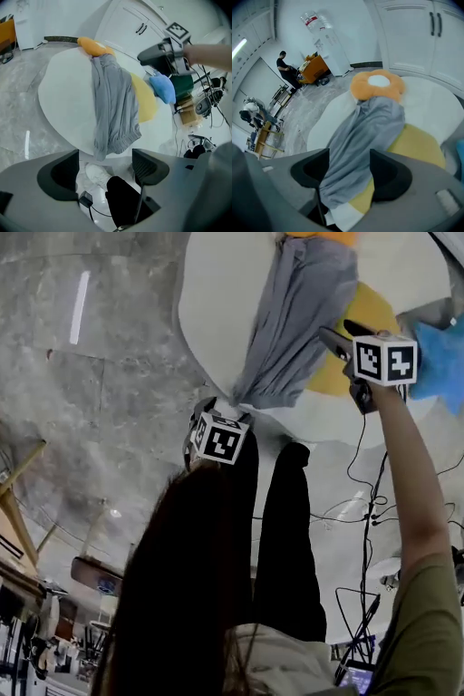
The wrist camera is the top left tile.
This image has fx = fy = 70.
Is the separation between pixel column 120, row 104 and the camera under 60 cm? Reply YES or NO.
YES.
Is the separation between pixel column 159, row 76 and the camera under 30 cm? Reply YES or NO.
NO.
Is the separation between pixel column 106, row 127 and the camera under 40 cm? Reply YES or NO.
YES.
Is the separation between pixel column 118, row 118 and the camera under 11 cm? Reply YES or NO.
NO.
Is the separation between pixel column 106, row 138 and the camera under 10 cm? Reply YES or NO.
NO.
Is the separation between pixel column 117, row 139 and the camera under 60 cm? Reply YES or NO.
YES.
